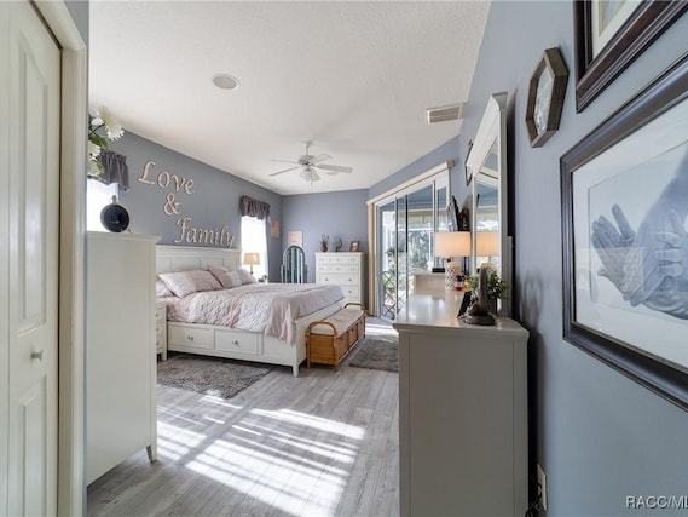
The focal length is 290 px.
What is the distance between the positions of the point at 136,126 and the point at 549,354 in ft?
14.5

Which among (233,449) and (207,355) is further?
(207,355)

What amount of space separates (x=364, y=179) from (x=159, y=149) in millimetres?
3567

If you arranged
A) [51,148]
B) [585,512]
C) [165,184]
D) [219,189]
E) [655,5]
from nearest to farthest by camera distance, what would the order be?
1. [655,5]
2. [585,512]
3. [51,148]
4. [165,184]
5. [219,189]

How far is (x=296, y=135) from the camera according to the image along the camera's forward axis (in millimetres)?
3740

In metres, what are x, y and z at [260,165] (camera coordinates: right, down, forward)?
(-1.45, -1.60, 4.97)

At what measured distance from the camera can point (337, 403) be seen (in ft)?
8.06

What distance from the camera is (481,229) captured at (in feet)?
6.69

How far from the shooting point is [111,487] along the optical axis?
1.49 metres

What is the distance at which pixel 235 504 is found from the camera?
142 centimetres

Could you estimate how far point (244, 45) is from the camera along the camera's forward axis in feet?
6.91

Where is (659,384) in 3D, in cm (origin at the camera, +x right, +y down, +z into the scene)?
(54, 21, 53)

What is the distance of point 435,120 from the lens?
9.73ft

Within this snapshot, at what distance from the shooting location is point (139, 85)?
8.42 ft

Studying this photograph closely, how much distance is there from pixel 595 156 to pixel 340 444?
6.46 ft

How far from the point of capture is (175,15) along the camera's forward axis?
5.94 feet

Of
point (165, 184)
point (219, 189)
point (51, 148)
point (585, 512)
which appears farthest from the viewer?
point (219, 189)

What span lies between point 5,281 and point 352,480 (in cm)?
173

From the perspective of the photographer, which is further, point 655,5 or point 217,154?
point 217,154

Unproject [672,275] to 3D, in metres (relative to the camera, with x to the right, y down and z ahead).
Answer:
(0.54, 0.03, 0.52)

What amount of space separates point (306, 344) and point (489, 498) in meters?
2.31

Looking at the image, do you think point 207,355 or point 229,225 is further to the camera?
point 229,225

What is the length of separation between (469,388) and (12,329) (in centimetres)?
150
